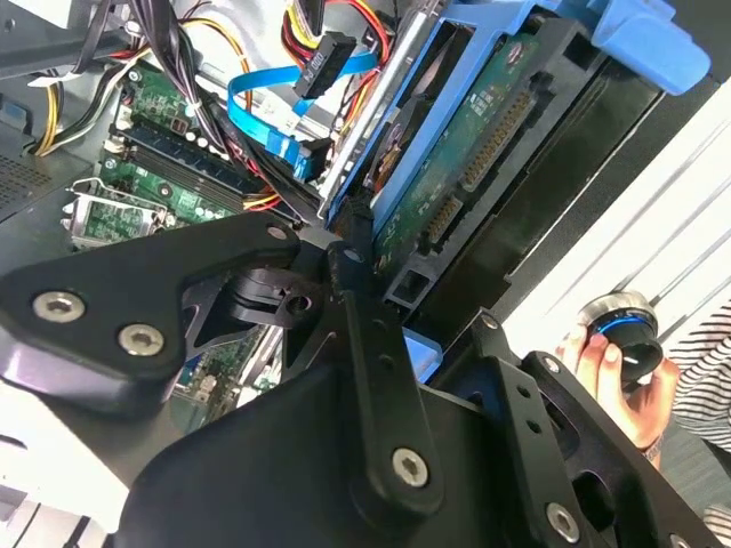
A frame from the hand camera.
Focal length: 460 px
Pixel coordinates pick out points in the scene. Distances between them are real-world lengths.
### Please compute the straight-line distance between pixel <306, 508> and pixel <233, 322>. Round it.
Around 5 cm.

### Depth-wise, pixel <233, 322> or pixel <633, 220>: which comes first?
Pixel <233, 322>, I think.

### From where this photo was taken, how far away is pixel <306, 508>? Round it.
6 cm, roughly.

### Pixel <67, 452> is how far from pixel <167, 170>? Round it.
Close to 31 cm.

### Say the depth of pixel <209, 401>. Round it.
43 cm.

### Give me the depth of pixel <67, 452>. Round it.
That's 6 cm.

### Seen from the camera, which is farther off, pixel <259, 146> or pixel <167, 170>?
Pixel <167, 170> sits farther back.

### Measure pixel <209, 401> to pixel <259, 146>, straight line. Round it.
Best guess: 26 cm.

